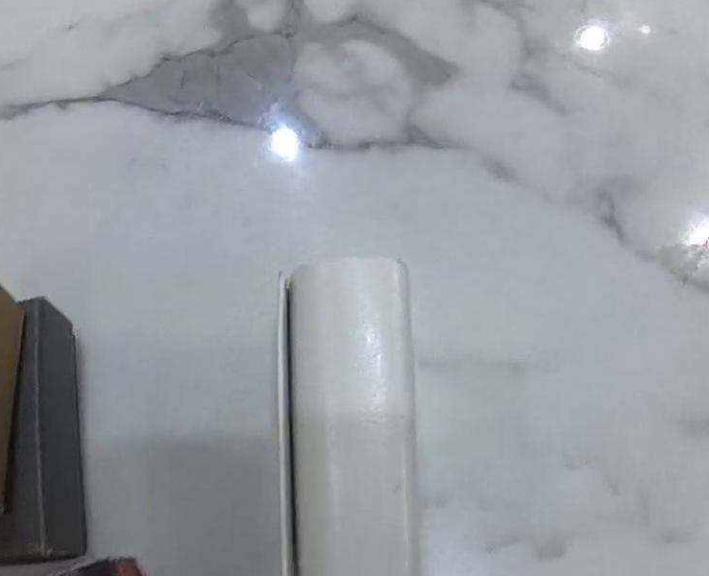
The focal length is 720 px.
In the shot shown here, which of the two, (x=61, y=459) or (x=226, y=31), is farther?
(x=226, y=31)

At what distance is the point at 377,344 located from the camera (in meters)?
0.144

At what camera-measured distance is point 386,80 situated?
257 mm

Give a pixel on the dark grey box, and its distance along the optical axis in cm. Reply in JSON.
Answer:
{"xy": [49, 445], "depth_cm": 18.0}

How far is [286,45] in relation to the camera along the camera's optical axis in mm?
263

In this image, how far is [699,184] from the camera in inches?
9.51

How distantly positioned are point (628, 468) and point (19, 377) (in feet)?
0.590

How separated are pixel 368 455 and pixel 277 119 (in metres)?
0.151

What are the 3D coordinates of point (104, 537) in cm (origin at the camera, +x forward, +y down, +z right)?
(19.7, 7.2, -7.6)

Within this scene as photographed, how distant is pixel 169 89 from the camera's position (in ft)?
0.843

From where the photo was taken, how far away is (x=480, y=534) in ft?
0.644

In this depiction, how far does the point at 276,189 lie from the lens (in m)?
0.239

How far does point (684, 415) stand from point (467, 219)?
9.4 cm

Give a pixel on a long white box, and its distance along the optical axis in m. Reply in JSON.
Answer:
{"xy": [354, 464], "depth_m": 0.134}

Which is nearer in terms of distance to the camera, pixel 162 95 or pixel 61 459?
pixel 61 459

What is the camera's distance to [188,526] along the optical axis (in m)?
0.198

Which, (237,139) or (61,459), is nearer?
(61,459)

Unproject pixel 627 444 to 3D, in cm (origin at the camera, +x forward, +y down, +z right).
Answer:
(20.6, 4.6, 8.4)

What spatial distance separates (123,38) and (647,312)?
0.722 feet
